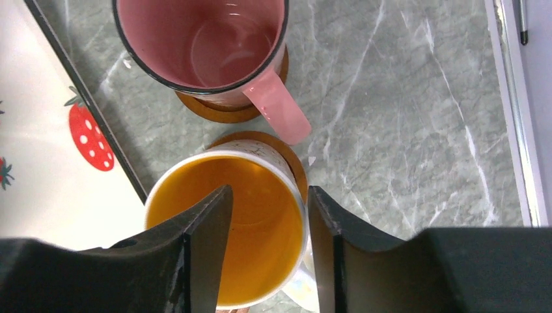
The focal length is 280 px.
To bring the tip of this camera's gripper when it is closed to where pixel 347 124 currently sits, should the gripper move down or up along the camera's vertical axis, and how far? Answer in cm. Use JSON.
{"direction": "up", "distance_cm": 4.8}

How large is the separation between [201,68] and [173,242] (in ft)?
0.708

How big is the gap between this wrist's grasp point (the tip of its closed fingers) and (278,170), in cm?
1.3

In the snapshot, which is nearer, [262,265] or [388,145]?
[262,265]

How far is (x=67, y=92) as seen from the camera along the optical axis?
0.257 m

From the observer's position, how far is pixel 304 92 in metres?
0.268

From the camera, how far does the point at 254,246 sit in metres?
0.211

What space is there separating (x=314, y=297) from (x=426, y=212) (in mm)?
174

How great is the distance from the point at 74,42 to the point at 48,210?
6.30 inches

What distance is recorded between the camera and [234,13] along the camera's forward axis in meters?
0.256

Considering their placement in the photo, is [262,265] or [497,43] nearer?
[262,265]

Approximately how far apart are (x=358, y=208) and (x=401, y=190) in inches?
1.86

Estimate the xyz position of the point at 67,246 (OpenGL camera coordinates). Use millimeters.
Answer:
(-208, -88, -272)

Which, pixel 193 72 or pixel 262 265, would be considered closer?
pixel 262 265

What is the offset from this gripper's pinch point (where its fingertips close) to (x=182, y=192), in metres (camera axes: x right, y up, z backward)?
(-0.055, -0.004, -0.024)

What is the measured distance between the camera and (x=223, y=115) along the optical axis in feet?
0.851

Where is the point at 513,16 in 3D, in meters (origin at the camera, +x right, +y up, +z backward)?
(0.237, 0.141, -0.285)

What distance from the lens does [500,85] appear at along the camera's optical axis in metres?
0.273

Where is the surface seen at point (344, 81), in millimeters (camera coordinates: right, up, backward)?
(60, 70, -268)

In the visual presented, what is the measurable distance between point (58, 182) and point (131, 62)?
13.3 centimetres

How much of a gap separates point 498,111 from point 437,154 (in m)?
0.074

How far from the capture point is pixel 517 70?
28.9cm

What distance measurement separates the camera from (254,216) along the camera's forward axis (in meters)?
0.258

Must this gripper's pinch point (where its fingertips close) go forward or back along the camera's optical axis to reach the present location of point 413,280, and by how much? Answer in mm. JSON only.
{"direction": "back", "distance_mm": 109}

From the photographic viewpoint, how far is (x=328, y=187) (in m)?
0.278
